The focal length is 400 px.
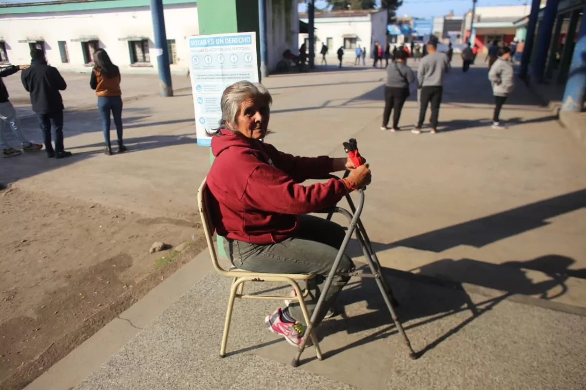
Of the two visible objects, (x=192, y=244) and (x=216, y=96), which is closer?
(x=216, y=96)

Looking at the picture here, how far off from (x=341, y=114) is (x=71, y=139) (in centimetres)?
617

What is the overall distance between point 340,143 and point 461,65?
1078 inches

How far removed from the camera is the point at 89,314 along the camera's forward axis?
2896mm

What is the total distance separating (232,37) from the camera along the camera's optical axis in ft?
9.17

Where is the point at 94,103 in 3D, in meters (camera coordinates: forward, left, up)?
(12.91, 6.36, 2.92)

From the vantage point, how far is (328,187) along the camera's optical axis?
190 cm

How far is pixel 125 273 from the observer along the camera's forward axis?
344 centimetres

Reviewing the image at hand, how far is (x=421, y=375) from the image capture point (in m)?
2.11

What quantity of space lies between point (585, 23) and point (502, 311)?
9.24 m

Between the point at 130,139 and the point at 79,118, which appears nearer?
the point at 130,139

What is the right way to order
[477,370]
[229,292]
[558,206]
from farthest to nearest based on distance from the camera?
1. [558,206]
2. [229,292]
3. [477,370]

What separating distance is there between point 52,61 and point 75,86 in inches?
410

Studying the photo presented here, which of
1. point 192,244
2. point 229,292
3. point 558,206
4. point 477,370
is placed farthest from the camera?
point 558,206

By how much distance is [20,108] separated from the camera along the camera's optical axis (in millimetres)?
12078

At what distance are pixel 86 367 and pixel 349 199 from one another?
1768mm

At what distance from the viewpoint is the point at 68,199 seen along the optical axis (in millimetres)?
5051

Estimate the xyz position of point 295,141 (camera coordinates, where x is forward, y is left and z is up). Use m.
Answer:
(7.64, -0.05, 1.01)

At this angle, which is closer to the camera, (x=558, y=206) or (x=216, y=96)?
(x=216, y=96)

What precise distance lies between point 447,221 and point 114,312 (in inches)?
130

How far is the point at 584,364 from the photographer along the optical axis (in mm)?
2158

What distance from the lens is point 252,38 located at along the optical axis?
2.75 meters

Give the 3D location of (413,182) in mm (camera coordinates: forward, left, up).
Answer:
(5500, -1645, 173)
